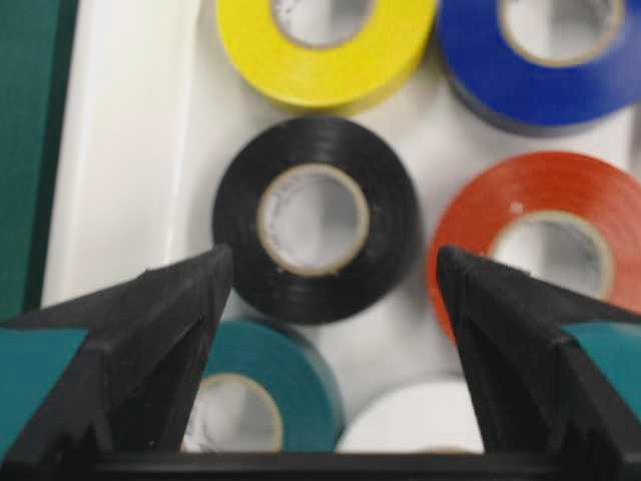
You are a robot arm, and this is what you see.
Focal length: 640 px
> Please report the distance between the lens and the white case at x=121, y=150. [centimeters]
Looks like 21.6 centimeters.
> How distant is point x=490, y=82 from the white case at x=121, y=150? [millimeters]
My estimate is 123 millimeters.
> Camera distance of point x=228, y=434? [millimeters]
Close to 228 millimeters.
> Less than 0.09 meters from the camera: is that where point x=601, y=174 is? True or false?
False
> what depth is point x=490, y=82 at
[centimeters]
Around 20.0 centimeters.
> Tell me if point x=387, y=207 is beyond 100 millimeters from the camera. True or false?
True
